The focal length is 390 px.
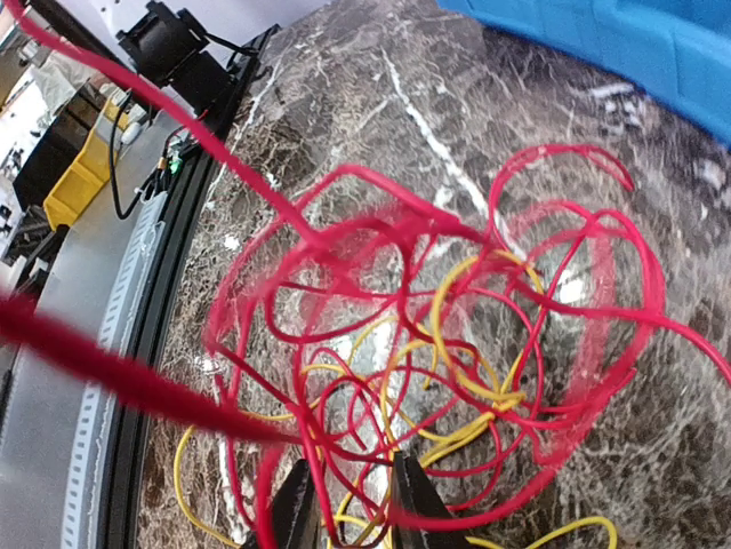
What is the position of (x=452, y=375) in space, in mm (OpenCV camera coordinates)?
(37, 38, 141)

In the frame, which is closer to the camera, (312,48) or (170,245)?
(170,245)

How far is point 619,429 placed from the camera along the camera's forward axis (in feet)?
0.327

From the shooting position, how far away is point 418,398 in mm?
144

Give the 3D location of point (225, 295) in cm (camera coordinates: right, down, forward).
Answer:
(-8.2, 1.3, 23.9)

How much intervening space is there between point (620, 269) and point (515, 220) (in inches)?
2.01

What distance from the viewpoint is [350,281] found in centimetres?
19.0

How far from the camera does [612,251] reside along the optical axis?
129 millimetres

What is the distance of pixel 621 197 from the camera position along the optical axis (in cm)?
13.5

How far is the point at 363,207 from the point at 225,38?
1.882 feet

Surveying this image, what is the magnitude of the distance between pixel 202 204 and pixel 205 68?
194mm

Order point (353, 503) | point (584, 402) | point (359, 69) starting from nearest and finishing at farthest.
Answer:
point (584, 402)
point (353, 503)
point (359, 69)

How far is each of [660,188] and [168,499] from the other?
29.1cm

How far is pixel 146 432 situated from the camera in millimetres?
218

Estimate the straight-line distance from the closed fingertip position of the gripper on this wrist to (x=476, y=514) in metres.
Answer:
0.052

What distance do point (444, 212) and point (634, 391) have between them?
0.372 feet

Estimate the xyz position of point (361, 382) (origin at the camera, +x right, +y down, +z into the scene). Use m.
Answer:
(0.003, 0.045, 0.160)

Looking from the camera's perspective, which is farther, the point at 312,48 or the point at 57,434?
the point at 312,48

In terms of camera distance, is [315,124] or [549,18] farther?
[315,124]

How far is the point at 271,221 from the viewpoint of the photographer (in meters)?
0.253

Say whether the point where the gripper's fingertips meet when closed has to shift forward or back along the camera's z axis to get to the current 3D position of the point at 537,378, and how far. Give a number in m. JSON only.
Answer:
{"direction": "forward", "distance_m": 0.028}

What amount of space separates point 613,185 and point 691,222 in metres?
0.038

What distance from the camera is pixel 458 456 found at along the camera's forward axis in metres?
0.124

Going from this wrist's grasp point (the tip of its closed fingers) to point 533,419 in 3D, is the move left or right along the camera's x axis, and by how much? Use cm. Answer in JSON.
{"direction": "right", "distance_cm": 6.0}

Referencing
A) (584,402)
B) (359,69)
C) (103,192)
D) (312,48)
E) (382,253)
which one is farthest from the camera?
(103,192)

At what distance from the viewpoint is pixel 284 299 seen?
0.208 m

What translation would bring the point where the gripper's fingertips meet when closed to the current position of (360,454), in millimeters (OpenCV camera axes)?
(2, 18, 48)
